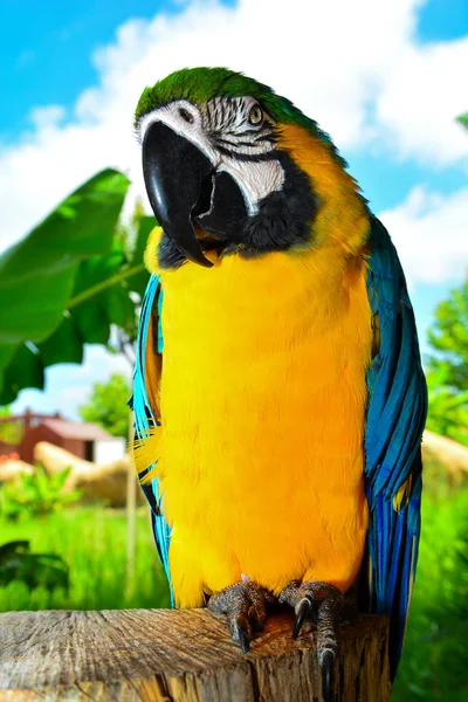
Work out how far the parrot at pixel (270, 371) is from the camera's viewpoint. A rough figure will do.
62 centimeters
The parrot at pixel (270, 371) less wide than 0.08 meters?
no
